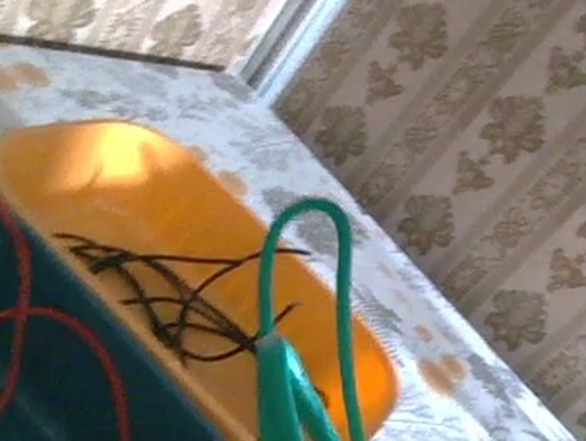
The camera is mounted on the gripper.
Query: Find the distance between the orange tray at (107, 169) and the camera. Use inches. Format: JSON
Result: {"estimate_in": 19.3}
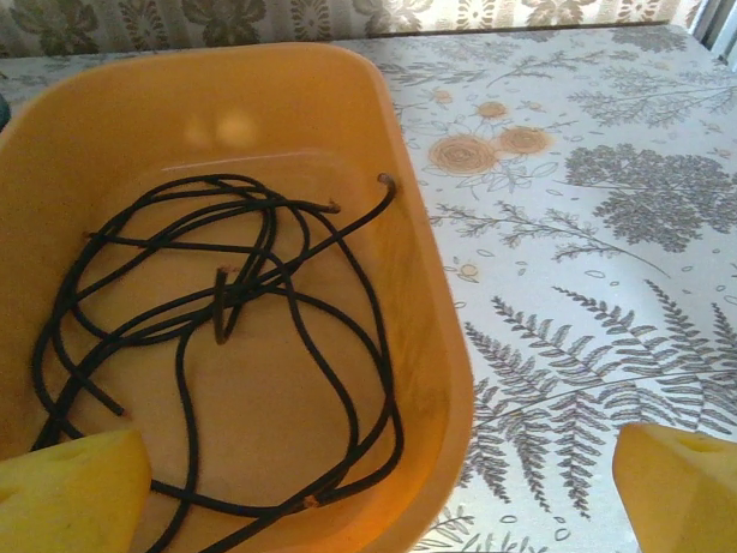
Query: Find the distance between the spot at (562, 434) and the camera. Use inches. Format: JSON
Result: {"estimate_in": 6.7}
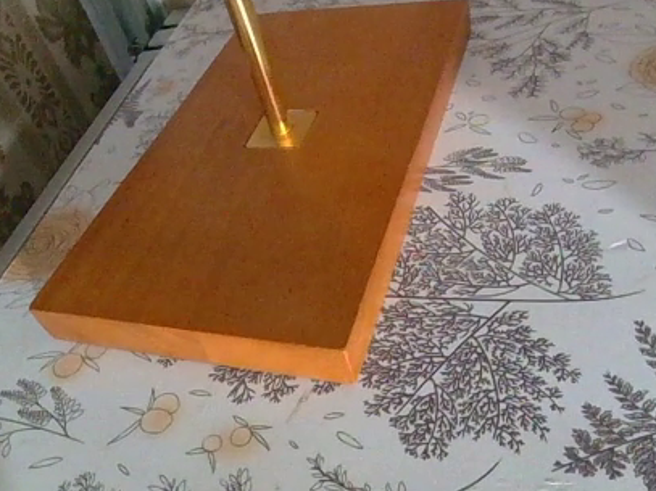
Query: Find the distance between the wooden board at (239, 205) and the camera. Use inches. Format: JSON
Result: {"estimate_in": 9.2}
